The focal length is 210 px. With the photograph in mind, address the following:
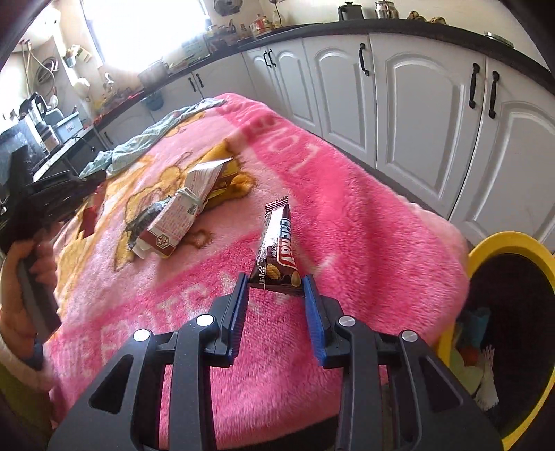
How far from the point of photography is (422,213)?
15.5 centimetres

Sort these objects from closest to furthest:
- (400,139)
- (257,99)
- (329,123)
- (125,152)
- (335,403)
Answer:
(335,403) < (125,152) < (400,139) < (329,123) < (257,99)

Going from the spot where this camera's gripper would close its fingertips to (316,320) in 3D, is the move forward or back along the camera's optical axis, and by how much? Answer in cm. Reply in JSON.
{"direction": "back", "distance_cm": 5.0}

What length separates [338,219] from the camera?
5.98 inches

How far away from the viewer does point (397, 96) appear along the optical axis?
20.21 inches

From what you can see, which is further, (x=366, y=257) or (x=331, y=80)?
(x=331, y=80)

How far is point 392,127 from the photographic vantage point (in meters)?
0.623

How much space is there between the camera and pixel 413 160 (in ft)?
2.042

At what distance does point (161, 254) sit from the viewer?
18.4 centimetres

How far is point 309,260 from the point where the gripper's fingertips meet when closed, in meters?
0.033

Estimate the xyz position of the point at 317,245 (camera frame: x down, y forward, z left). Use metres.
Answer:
(0.013, 0.152, -0.030)

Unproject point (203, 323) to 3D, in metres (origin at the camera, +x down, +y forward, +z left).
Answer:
(0.037, 0.074, 0.029)

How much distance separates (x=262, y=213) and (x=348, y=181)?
0.081 metres

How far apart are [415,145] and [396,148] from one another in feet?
0.320

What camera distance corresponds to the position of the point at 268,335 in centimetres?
12.2

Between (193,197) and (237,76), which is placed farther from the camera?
(237,76)

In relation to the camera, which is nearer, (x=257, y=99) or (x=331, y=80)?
(x=331, y=80)

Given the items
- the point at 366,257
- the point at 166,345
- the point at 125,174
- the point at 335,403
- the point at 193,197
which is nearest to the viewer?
the point at 166,345

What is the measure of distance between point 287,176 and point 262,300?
0.130 meters

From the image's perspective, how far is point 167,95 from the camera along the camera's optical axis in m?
1.207

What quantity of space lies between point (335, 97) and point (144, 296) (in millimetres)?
993

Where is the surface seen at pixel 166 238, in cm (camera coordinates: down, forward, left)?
(1.0, 18.6, 10.5)

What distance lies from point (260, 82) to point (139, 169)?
137.8 cm

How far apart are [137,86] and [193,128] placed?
5.770 ft

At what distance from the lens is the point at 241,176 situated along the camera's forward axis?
240 millimetres

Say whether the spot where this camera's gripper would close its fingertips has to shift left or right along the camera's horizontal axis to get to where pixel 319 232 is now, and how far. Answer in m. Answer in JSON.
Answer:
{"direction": "right", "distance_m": 0.031}

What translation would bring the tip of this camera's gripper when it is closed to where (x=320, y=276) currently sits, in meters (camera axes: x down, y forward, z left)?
(-0.005, 0.006, -0.028)
